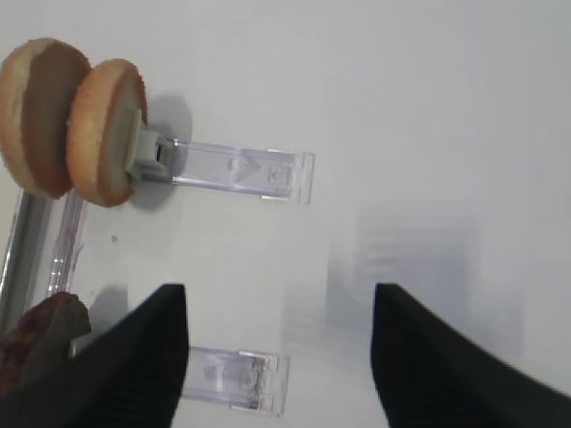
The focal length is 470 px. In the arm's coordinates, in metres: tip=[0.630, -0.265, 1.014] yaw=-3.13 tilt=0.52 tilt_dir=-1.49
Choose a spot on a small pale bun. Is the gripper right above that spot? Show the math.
Small pale bun: pixel (42, 73)
Going straight down, the gripper lands at: (288, 295)
Gap right in the image ≈ -0.134 m
Gap up in the image ≈ 0.121 m
Image right, in the arm's axes = (cos(yaw), sin(yaw)) = (cos(-3.13), sin(-3.13)) = (-1.000, -0.012)
Image up, in the arm's axes = (-sin(yaw), cos(yaw)) = (0.012, -1.000)
Move = gap right × image right + gap up × image up = -0.134 × (-1.000, -0.012) + 0.121 × (0.012, -1.000) = (0.135, -0.119) m
Goal = tip + move = (0.630, -0.265) + (0.135, -0.119) = (0.765, -0.384) m
Length of the move = √(0.135² + (-0.119)²) = 0.180 m
Lined up (within 0.02 m)? 0.180 ≥ 0.02, so no
